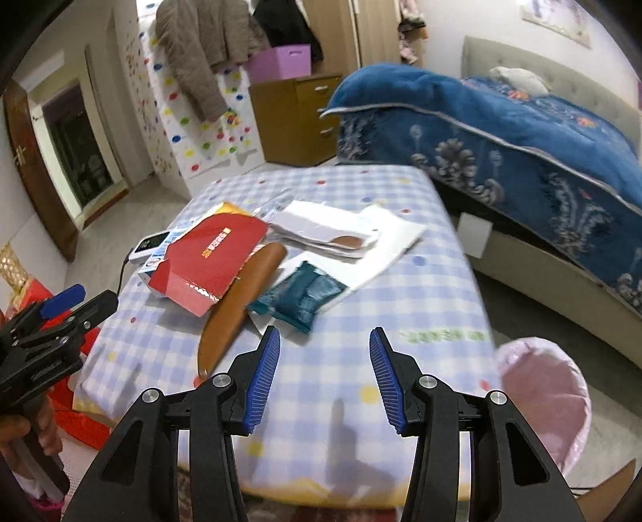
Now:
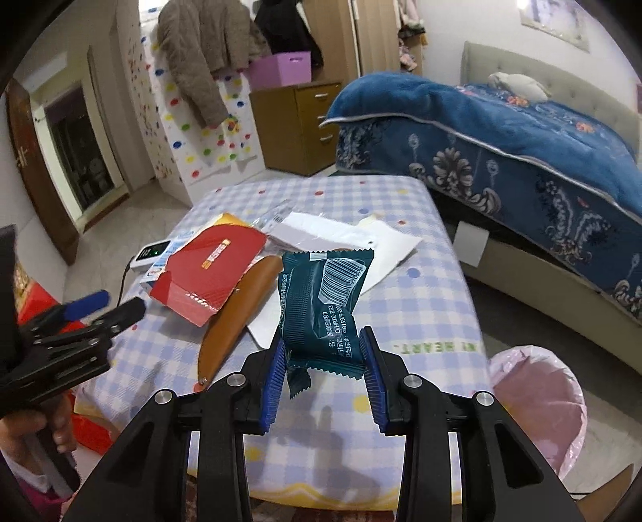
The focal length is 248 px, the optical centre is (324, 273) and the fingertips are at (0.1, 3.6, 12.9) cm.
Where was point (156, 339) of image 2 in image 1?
[155, 330]
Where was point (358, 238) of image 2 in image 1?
[362, 225]
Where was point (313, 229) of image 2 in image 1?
[315, 217]
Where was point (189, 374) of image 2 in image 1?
[189, 366]
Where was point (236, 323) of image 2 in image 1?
[238, 312]
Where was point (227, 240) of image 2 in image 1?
[228, 229]
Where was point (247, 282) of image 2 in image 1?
[249, 270]
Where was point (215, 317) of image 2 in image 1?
[216, 307]
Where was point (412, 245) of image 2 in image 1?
[417, 232]
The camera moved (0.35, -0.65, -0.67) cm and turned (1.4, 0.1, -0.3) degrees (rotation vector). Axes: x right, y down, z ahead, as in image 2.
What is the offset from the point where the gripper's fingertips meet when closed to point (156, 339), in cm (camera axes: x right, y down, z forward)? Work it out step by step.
In image 1: (155, 330)
Lens distortion: too large to triangulate
Estimated depth ~ 22.6 cm
Right of the camera ~ -19.0 cm
Down from the camera ~ 7.4 cm
From the fingertips = (right, down, depth) - fingertips = (-19.0, 7.4, 22.6) - (0.1, 3.6, 12.9) = (-19.1, 3.8, 9.7) cm
Would the fingertips close on that exact spot? no
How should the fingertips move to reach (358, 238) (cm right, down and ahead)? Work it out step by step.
In image 1: (362, 225)
Lens distortion: small
With the camera's turn undone = (362, 225) rotated by (-1.4, -0.1, 0.3) degrees = (362, 231)
Parallax in y = 231 - 238 = -7 px, too small to triangulate
Estimated depth ~ 28.7 cm
Right of the camera ~ 4.1 cm
Down from the camera ~ -4.1 cm
From the fingertips = (right, down, depth) - fingertips = (4.1, -4.1, 28.7) - (0.1, 3.6, 12.9) = (4.0, -7.7, 15.8) cm
Would the fingertips close on that exact spot? no
